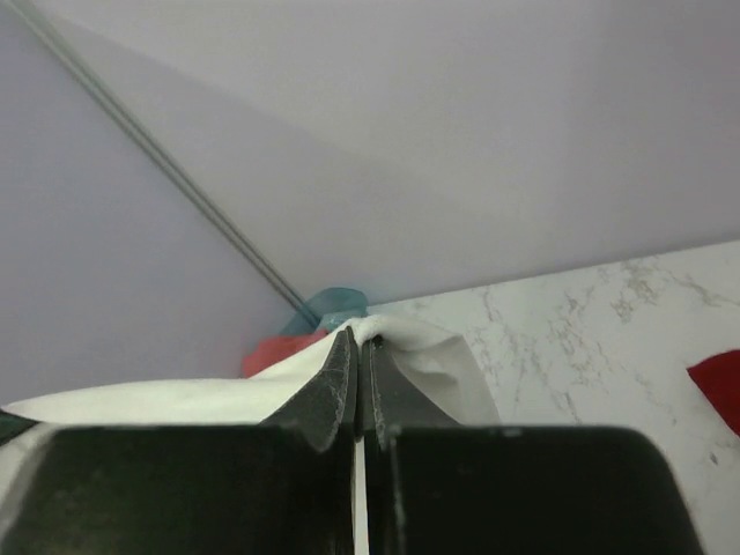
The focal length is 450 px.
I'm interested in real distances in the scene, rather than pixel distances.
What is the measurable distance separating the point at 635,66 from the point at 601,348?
382 mm

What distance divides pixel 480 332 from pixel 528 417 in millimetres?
208

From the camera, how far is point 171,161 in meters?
0.988

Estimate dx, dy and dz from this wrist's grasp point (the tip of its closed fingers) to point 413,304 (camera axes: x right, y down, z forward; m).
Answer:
(0.103, 0.037, 0.862)

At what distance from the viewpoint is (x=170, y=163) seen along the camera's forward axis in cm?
98.5

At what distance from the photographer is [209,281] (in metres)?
1.033

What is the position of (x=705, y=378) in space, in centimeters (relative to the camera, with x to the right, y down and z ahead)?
(39.0, 11.6, 51.6)

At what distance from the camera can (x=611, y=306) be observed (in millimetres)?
703

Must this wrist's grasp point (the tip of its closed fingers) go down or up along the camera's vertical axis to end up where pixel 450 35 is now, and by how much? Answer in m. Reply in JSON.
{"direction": "up", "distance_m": 0.346}

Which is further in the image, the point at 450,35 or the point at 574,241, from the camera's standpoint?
the point at 574,241

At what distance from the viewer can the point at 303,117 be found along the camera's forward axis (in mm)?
782

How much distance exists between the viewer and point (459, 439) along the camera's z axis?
0.109ft

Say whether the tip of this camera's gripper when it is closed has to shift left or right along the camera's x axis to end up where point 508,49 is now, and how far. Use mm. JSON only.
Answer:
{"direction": "right", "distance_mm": 186}

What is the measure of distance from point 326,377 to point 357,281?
3.197 feet

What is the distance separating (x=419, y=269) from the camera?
0.967m

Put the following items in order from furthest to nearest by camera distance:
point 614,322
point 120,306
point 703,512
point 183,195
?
point 183,195 > point 120,306 > point 614,322 > point 703,512

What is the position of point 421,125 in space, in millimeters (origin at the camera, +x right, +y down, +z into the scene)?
(85, -242, 714)

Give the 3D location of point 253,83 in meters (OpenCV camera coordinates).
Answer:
(-0.194, -0.332, 0.765)

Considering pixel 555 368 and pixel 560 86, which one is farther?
pixel 555 368

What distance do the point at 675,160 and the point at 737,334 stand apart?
0.797ft

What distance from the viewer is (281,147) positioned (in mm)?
850

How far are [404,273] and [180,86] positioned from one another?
1.874 feet

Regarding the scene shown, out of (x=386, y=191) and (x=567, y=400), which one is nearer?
(x=567, y=400)

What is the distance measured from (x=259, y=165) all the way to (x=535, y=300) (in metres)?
0.589

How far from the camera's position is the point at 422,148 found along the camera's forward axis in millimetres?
743

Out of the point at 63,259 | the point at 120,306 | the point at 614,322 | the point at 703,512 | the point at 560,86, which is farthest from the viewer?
the point at 120,306

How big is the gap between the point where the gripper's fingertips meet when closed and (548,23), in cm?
56.7
